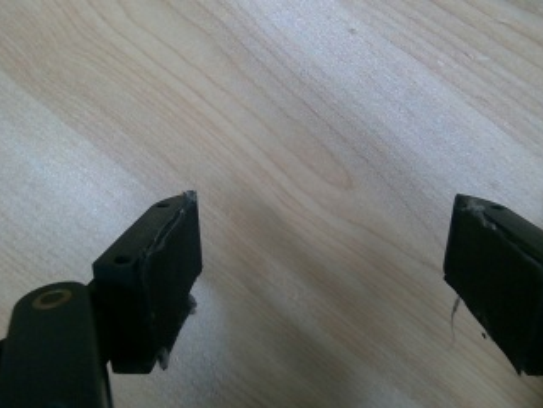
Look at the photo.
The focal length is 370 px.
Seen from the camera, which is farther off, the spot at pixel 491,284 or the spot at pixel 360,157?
The spot at pixel 360,157.
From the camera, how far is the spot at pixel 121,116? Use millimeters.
~128 millimetres.
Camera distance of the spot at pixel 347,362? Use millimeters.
~123 millimetres.
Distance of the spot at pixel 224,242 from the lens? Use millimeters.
~126 millimetres.
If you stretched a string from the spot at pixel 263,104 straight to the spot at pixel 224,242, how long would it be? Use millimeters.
~49 millimetres.
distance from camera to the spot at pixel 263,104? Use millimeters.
~126 millimetres.
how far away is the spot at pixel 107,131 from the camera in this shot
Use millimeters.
~128 millimetres.
